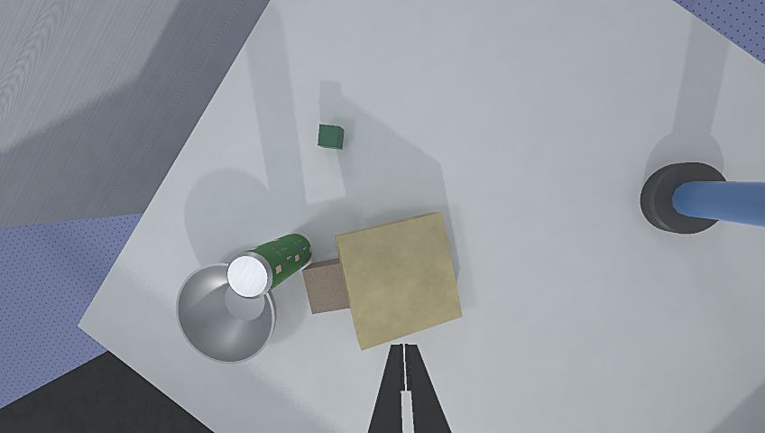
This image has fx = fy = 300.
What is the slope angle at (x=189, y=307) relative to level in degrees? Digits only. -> 63
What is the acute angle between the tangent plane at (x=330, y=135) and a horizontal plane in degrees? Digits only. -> 0
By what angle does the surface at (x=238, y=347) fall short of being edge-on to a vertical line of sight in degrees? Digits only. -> 33
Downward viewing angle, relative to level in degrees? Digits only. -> 82
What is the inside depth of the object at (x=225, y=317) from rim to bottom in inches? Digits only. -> 2
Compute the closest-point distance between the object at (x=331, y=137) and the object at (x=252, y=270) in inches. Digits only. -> 5
